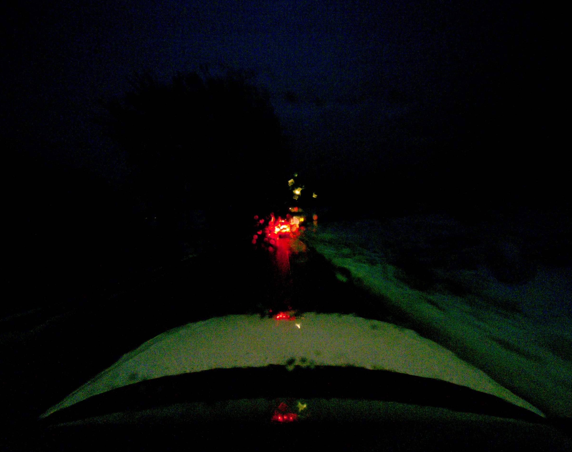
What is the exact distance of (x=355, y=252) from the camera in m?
11.6

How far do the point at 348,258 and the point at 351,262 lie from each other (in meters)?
0.82

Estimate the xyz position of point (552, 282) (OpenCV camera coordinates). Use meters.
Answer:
(6.28, 1.32, 5.57)

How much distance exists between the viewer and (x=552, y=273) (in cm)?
613

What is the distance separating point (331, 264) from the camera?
27.2 ft

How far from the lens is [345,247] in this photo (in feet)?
47.8

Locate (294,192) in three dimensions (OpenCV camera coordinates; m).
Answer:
(1.98, -7.12, 49.93)

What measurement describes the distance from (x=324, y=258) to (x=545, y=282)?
19.9 feet

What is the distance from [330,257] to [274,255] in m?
2.77

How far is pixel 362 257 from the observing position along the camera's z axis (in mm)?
9713

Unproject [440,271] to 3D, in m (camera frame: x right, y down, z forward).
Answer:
(4.82, 1.40, 7.29)

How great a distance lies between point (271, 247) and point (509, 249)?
11.3 meters

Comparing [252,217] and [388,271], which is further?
[252,217]

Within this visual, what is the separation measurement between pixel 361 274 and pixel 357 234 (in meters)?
25.1

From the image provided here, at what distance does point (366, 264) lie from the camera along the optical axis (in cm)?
771

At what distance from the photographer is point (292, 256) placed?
10.6m

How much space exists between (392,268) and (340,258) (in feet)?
7.45

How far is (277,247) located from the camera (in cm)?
1466

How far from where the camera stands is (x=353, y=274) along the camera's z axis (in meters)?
6.40
